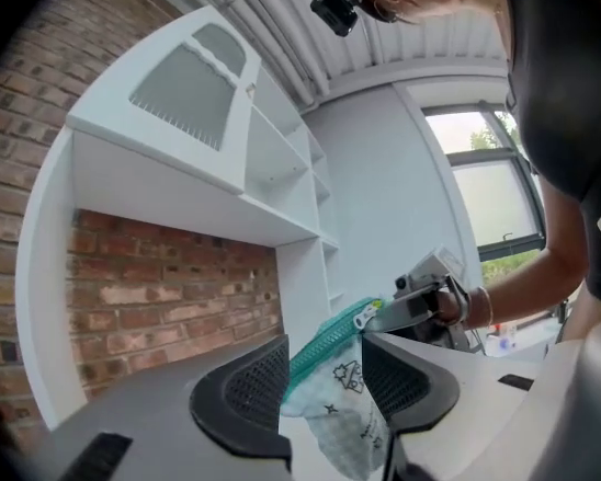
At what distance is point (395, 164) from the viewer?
3.232 ft

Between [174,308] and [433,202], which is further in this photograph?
[433,202]

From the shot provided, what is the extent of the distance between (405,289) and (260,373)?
0.229 meters

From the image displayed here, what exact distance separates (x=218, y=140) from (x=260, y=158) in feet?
1.284

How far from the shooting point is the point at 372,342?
71mm

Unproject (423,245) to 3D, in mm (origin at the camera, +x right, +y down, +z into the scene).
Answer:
(722, 22, 821)

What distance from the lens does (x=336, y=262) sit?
0.899 meters

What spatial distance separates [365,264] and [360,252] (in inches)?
3.20

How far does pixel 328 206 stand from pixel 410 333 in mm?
890

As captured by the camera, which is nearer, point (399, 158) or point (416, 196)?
point (416, 196)

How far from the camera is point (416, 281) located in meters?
0.200

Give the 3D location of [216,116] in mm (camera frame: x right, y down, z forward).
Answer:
(-176, -252, 288)

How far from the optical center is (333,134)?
1247 mm

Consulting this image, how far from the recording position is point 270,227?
1.715 feet

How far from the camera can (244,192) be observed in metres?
0.321

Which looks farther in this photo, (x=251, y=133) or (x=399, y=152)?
(x=399, y=152)

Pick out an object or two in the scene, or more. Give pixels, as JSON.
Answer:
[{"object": "pouch", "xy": [340, 402]}]

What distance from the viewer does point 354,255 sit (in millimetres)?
971
